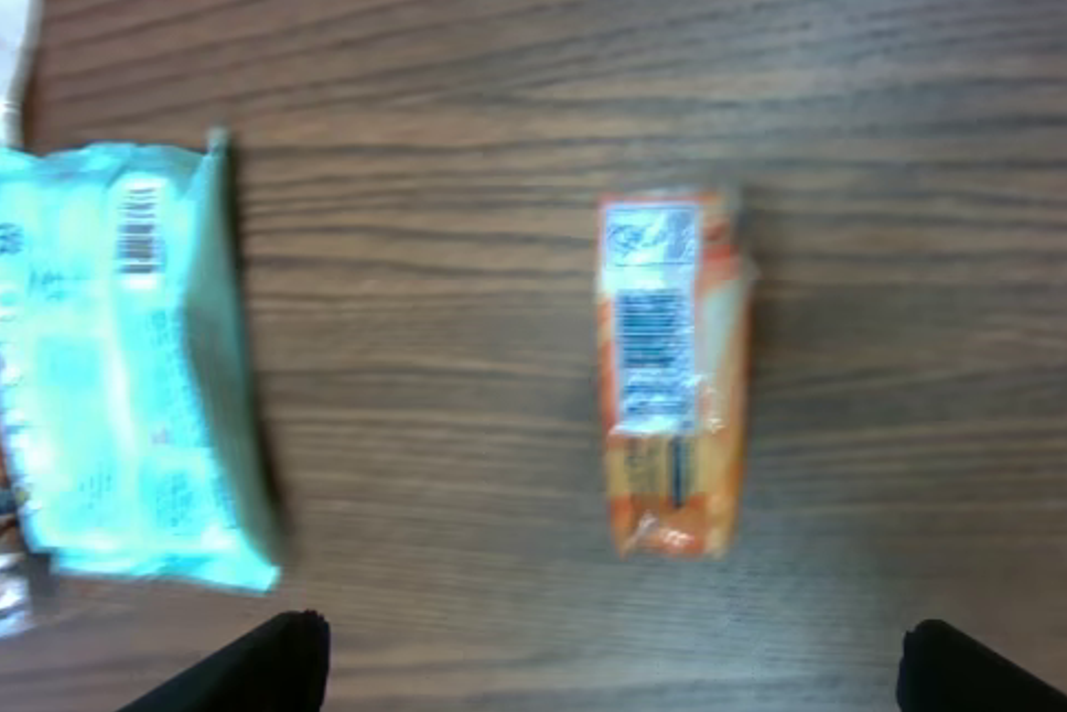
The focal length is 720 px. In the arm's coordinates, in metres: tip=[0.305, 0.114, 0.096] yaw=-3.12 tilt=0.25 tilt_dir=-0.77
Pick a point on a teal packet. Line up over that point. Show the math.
Teal packet: pixel (106, 305)
Where the gripper would land: (664, 501)
Gap right in the picture: about -0.161 m
Gap up in the picture: about 0.031 m
Picture right, in the arm's axes = (cos(yaw), sin(yaw)) = (cos(-3.12), sin(-3.12)) = (-1.000, -0.022)
Picture up, in the arm's axes = (-sin(yaw), cos(yaw)) = (0.022, -1.000)
Move = gap right * picture right + gap up * picture up = -0.161 * (-1.000, -0.022) + 0.031 * (0.022, -1.000) = (0.162, -0.027) m
New position = tip + move = (0.305, 0.114) + (0.162, -0.027) = (0.467, 0.087) m
Length of the move = sqrt(0.162^2 + (-0.027)^2) = 0.164 m
Already lined up (within 0.02 m)? 0.164 >= 0.02, so no
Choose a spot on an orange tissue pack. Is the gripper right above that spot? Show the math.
Orange tissue pack: pixel (675, 281)
Where the gripper would land: (664, 501)
Gap right in the picture: about 0.002 m
Gap up in the picture: about 0.044 m
Picture right, in the arm's axes = (cos(yaw), sin(yaw)) = (cos(-3.12), sin(-3.12)) = (-1.000, -0.022)
Picture up, in the arm's axes = (-sin(yaw), cos(yaw)) = (0.022, -1.000)
Move = gap right * picture right + gap up * picture up = 0.002 * (-1.000, -0.022) + 0.044 * (0.022, -1.000) = (-0.001, -0.044) m
New position = tip + move = (0.305, 0.114) + (-0.001, -0.044) = (0.304, 0.070) m
Length of the move = sqrt((-0.001)^2 + (-0.044)^2) = 0.044 m
Lined up (within 0.02 m)? 0.044 >= 0.02, so no
